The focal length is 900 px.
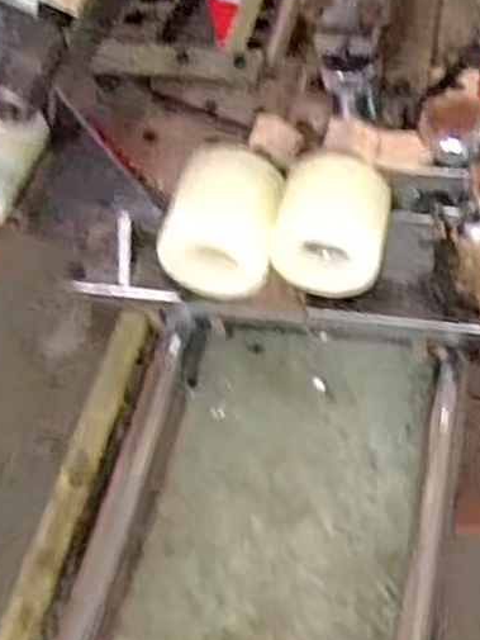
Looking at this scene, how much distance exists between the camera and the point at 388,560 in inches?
27.21

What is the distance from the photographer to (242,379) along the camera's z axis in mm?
803

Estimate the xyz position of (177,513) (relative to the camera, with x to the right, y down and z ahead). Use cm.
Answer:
(-4.8, 15.7, 75.0)

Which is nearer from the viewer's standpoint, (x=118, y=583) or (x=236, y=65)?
(x=118, y=583)

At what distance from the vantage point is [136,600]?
71.2cm

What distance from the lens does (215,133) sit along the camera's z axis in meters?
0.837

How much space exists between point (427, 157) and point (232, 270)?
15.0cm

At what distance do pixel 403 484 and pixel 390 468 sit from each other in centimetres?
1.7

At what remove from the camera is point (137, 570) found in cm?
72.6

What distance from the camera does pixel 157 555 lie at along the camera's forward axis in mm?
731

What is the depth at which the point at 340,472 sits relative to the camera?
0.740 m

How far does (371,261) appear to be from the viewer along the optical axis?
1.829 feet

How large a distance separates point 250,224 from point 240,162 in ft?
0.146

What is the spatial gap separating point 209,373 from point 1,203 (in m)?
0.266

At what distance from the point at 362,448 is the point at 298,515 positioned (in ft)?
0.254

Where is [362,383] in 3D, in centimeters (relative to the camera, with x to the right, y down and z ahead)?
(10.7, 5.5, 77.1)

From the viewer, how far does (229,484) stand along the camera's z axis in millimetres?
756

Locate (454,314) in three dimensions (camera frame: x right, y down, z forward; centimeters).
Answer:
(16.4, -0.4, 67.3)

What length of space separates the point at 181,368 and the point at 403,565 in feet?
0.843

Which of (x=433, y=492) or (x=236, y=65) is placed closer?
(x=433, y=492)
